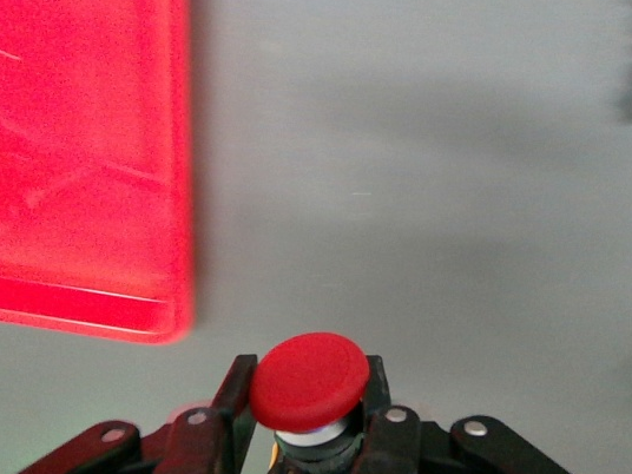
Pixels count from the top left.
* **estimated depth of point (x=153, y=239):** 368 millimeters
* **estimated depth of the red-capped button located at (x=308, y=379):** 134 millimeters
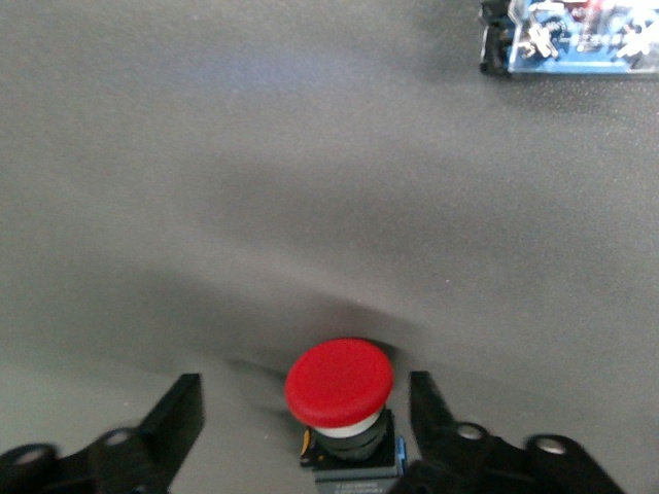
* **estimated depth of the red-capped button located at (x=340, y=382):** 136 millimeters
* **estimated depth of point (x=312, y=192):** 133 millimeters
